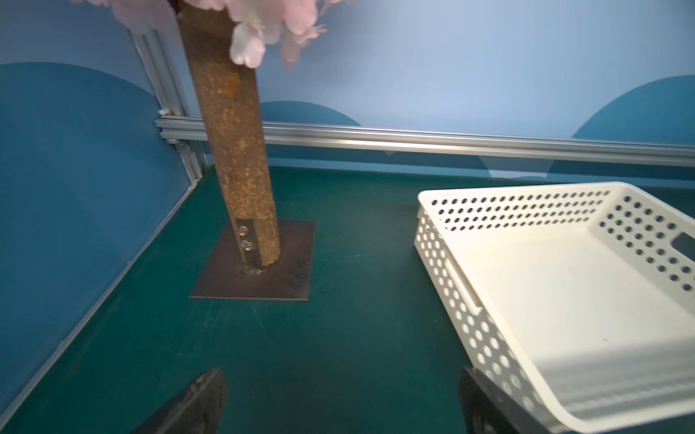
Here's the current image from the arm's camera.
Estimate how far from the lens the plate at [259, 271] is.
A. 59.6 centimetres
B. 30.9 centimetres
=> B.
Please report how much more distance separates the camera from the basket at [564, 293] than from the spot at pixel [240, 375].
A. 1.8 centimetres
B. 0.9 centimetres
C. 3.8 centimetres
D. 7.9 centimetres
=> D.
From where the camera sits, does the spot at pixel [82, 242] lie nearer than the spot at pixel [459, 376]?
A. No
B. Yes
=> A.
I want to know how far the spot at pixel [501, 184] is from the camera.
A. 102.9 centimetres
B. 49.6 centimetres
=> B.
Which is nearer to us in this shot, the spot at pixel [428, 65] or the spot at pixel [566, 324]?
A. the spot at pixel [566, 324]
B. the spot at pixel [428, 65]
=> A.
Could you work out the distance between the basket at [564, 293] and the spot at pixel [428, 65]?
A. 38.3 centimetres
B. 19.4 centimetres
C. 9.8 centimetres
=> A.
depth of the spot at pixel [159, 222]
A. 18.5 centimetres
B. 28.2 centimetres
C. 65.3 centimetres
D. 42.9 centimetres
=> D.
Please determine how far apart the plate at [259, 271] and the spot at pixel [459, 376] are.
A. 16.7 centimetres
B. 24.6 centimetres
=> B.
